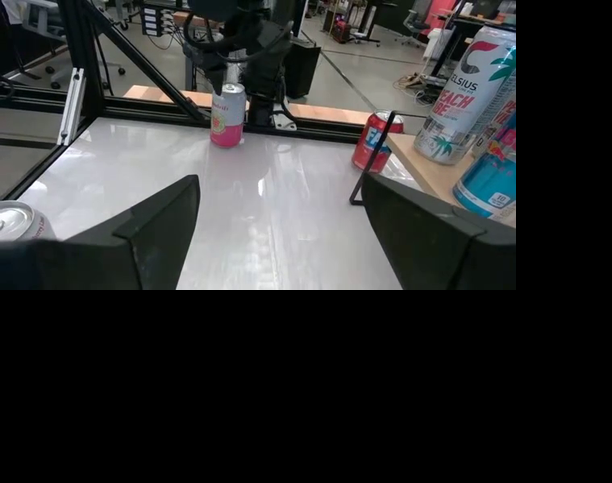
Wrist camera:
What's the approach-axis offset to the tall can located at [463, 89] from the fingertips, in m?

approximately 0.189 meters

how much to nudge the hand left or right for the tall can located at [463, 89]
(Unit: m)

right 0.213 meters

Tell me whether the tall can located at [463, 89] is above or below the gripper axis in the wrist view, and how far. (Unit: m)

up 0.014 meters

